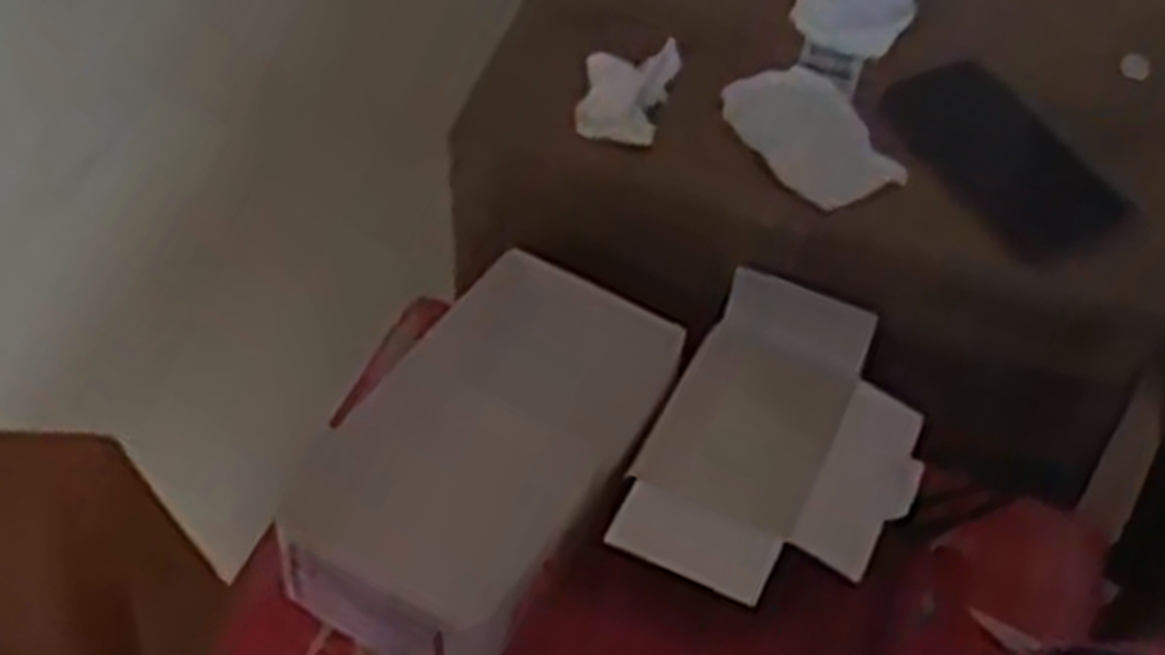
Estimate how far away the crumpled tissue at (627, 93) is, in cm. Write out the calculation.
Edge pixels: (584, 66), (682, 66)
Real size ≈ 5.9 cm
Size in the image = 682 − 584 = 98 px
Focal length ≈ 1470 px
Depth = focal length × real size / size in the image = 1470 × 5.9 / 98 = 88.5 cm
